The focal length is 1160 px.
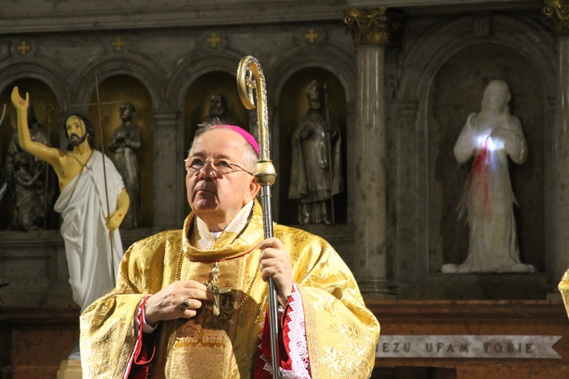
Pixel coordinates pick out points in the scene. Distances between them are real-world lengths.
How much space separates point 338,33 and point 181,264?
25.9 feet

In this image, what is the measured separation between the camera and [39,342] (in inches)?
417

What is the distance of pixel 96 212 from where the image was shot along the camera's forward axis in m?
10.6

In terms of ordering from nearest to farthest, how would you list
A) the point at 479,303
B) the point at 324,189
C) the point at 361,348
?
the point at 361,348 < the point at 479,303 < the point at 324,189

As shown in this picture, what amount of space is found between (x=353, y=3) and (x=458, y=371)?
11.9ft

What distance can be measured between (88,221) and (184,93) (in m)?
2.32

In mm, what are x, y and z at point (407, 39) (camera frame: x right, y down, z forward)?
(1228, -1499, 11648)

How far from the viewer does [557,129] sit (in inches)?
416

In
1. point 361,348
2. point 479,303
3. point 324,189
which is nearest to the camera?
point 361,348

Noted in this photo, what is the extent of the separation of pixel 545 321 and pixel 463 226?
1.87 meters

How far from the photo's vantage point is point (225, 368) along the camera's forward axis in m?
4.03

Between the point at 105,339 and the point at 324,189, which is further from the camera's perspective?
the point at 324,189

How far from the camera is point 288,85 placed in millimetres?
12250

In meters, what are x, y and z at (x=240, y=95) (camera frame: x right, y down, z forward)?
(-0.15, -0.33, 4.03)

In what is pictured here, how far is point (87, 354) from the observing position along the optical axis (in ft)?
13.8

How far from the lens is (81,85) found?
40.9ft

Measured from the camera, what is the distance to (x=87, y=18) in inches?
483

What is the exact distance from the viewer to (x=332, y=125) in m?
11.9

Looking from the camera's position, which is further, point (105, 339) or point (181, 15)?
point (181, 15)

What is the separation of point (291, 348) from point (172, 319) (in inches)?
18.6

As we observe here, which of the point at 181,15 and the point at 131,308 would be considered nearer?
the point at 131,308

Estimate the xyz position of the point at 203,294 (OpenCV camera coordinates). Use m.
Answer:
(-0.28, 0.36, 4.01)

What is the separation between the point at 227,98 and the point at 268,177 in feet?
28.4
